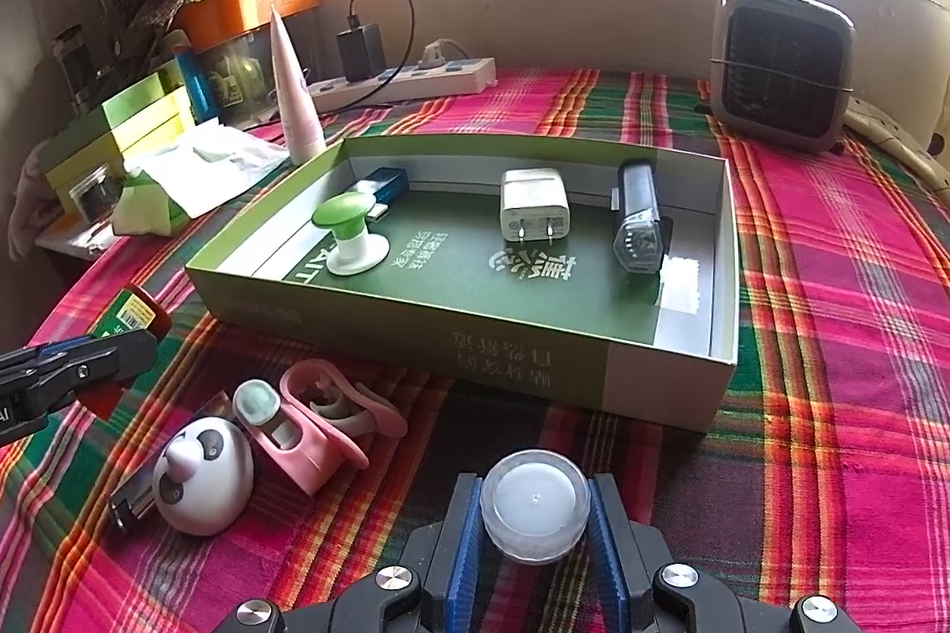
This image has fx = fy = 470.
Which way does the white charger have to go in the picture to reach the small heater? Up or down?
Up.
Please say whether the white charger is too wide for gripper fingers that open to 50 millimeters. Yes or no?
No.
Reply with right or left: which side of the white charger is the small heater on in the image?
Right.
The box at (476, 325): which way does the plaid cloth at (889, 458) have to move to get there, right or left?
Left.
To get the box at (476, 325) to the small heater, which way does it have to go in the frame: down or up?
Up.
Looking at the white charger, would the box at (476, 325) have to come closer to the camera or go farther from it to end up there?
Farther.
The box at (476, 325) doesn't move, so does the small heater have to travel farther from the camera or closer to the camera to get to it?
Closer.
